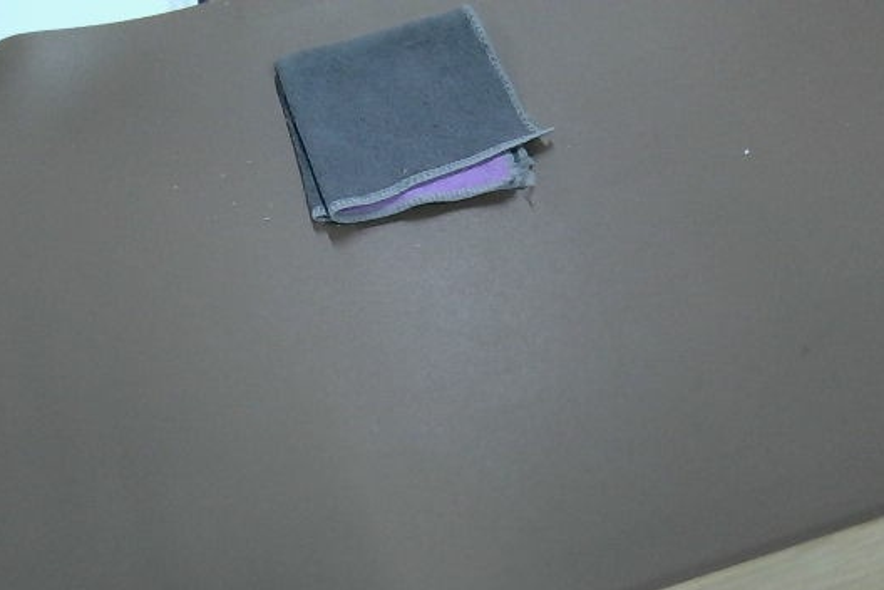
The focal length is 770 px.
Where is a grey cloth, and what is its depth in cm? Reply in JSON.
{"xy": [397, 101], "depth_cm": 43.8}
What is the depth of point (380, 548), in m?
0.35
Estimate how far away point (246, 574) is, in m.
0.34
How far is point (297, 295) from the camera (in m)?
0.40
